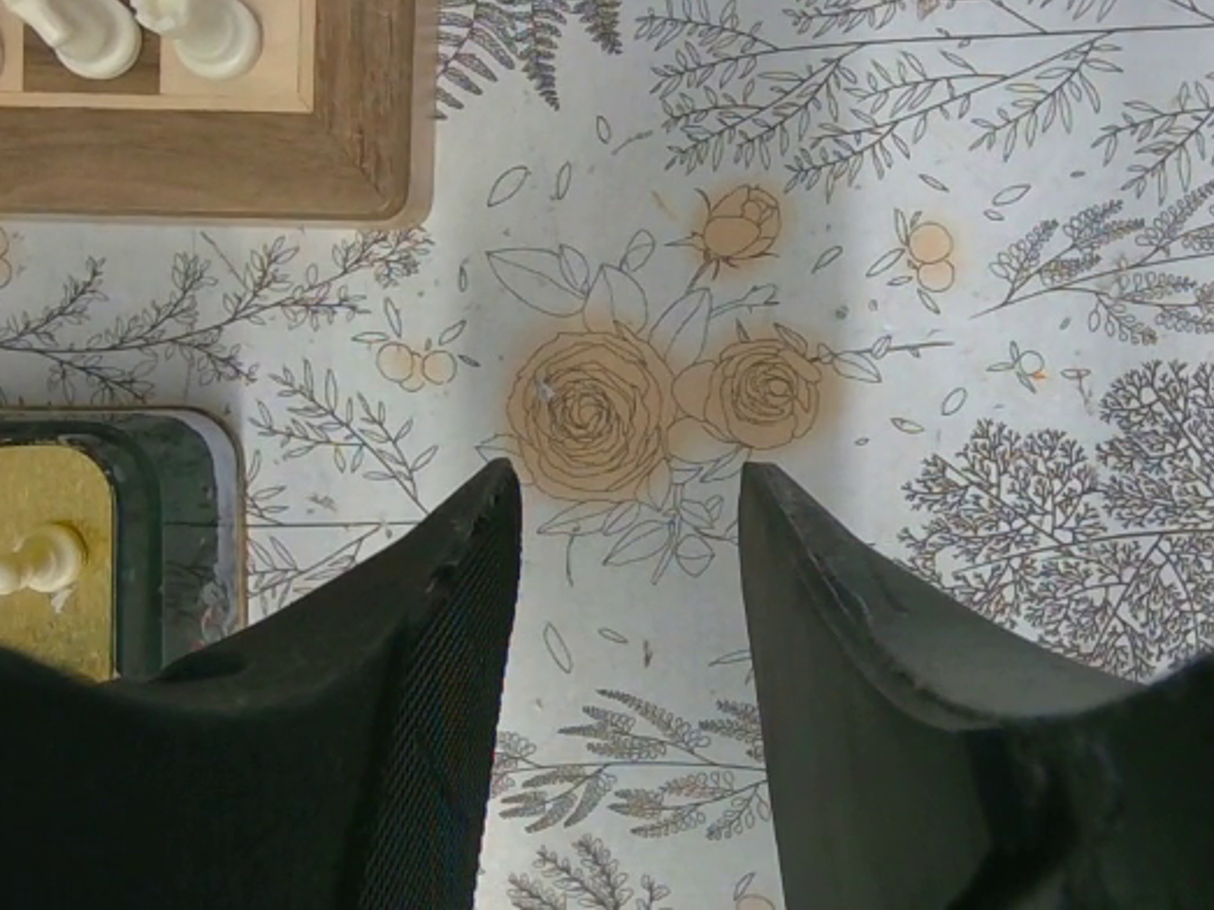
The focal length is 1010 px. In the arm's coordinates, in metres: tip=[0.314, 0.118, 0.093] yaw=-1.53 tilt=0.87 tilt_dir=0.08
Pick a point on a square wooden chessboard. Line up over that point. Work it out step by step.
Square wooden chessboard: pixel (295, 142)
Going straight down, the gripper lands at: (652, 438)
Gap right in the picture ~ -0.075 m
Gap up in the picture ~ 0.065 m
Picture right, in the arm's axes = (cos(yaw), sin(yaw)) = (cos(-1.53), sin(-1.53)) = (0.041, -0.999)
Picture up, in the arm's axes = (-sin(yaw), cos(yaw)) = (0.999, 0.041)
Move = gap right * picture right + gap up * picture up = -0.075 * (0.041, -0.999) + 0.065 * (0.999, 0.041) = (0.062, 0.078) m
Target = tip + move = (0.314, 0.118) + (0.062, 0.078) = (0.376, 0.196) m
Length of the move = sqrt(0.062**2 + 0.078**2) = 0.100 m
Lined up before moving (within 0.02 m)? 0.100 >= 0.02, so no
